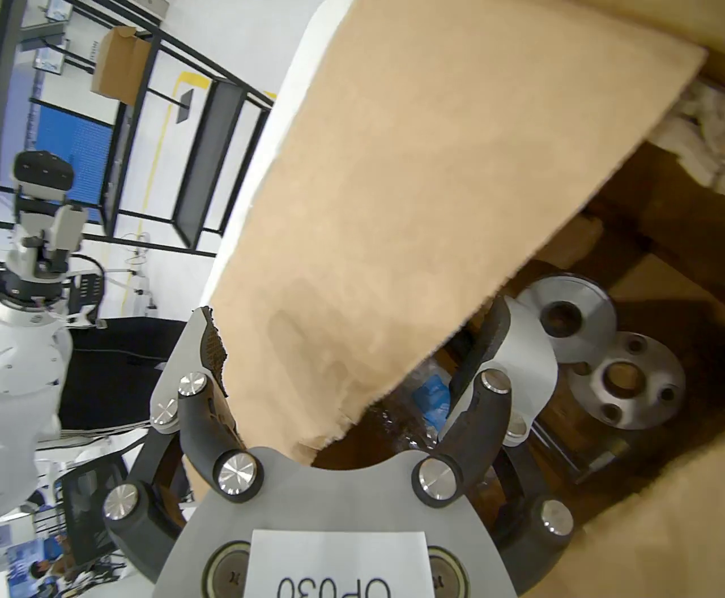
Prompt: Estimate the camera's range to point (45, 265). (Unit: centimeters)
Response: 29.3

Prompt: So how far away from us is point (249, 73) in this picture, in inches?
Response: 66.5

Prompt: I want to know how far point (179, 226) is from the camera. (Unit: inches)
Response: 55.4

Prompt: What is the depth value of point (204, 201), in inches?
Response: 49.0

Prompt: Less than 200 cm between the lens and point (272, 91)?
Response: yes

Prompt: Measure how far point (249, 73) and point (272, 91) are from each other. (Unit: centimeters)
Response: 36.2

